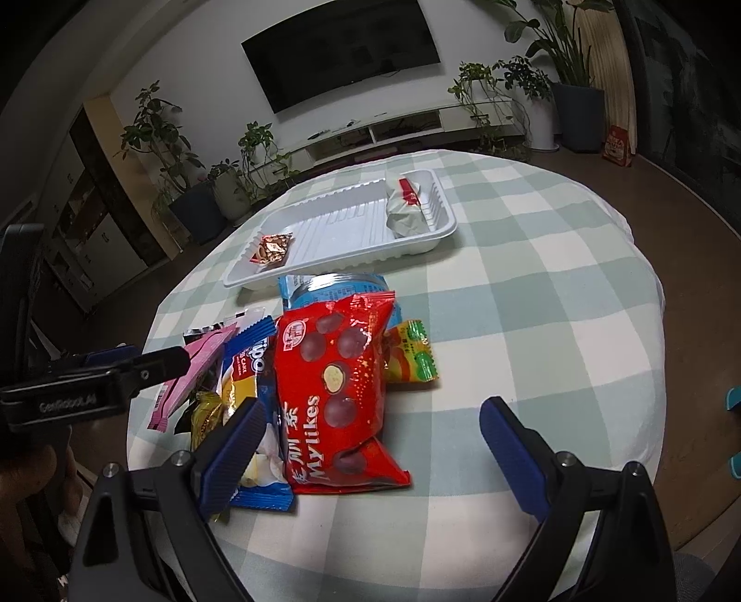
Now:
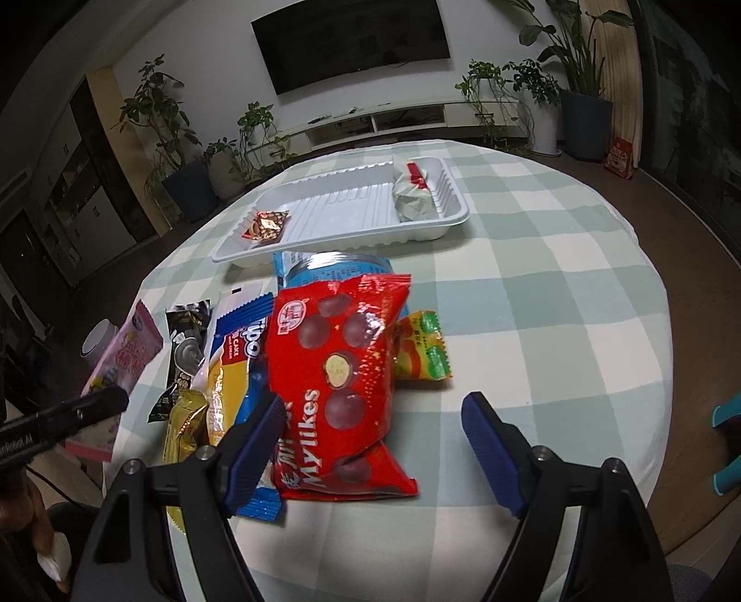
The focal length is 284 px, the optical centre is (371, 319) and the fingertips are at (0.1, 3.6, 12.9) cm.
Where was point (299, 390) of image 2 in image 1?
[303, 397]
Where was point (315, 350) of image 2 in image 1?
[315, 362]
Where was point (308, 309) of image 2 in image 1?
[308, 327]
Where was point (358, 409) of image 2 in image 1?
[352, 410]
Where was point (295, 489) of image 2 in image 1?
[305, 484]
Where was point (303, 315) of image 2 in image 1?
[304, 333]
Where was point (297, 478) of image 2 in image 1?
[305, 473]
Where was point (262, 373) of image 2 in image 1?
[269, 385]
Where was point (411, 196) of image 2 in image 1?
[401, 213]
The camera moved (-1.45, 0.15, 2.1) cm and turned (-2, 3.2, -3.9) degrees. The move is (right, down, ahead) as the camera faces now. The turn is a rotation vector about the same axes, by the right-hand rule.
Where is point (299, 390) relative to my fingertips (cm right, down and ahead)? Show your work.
Same point in image 1: (303, 397)
Lens distortion: small
Corrected for the turn = (303, 397) rotated by (2, -3.2, 3.9) degrees = (282, 382)
Disparity in x = 282 - 299 = -17 px
Pixels from centre = 282 - 371 = -89 px
Depth = (focal length × move right - pixels from centre × move ahead) / disparity = (284 × (-1.45) - (-89) × 2.1) / (-17) = (-411.8 - (-186.9)) / (-17) = -224.9 / (-17) = 13.2 cm
Right of the camera ≈ -3.5 cm
Down from the camera ≈ 3.4 cm
From the fingertips = (right, down, depth) - fingertips = (-3.5, 3.4, 13.2) - (0.1, 3.6, 12.9) = (-3.6, -0.2, 0.3) cm
Would the fingertips close on that exact spot? maybe
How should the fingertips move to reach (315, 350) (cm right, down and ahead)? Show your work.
Same point in image 1: (315, 362)
Lens distortion: small
Corrected for the turn = (315, 362) rotated by (2, -3.2, 3.9) degrees = (296, 348)
Disparity in x = 296 - 315 = -19 px
Pixels from centre = 296 - 371 = -75 px
Depth = (focal length × move right - pixels from centre × move ahead) / disparity = (284 × (-1.45) - (-75) × 2.1) / (-19) = (-411.8 - (-157.5)) / (-19) = -254.3 / (-19) = 13.4 cm
Right of the camera = (x - centre x) × depth / focal length = (315 - 371) × 13.4 / 284 = -2.6 cm
Down from the camera = (y - centre y) × depth / focal length = (350 - 319) × 13.4 / 284 = 1.5 cm
From the fingertips = (right, down, depth) - fingertips = (-2.6, 1.5, 13.4) - (0.1, 3.6, 12.9) = (-2.7, -2.1, 0.5) cm
Would the fingertips close on that exact spot? no
